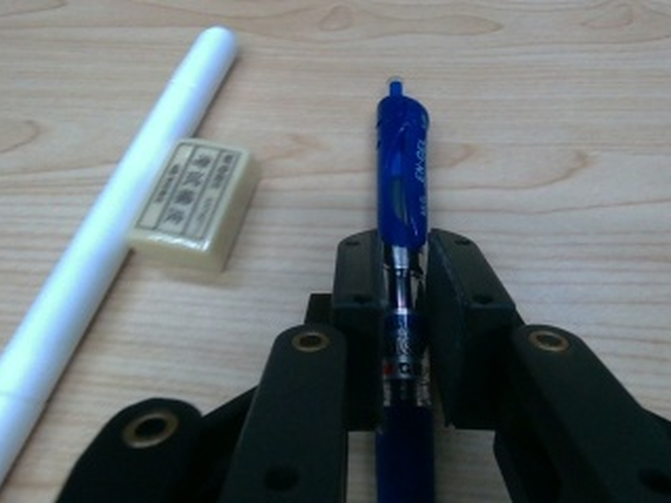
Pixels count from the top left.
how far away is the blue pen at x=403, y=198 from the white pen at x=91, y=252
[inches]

3.0 inches.

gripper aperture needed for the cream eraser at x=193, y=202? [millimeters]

23 millimeters.

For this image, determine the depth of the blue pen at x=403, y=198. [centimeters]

9.9 centimeters.

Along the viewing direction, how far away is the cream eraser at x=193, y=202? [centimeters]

11.3 centimeters.

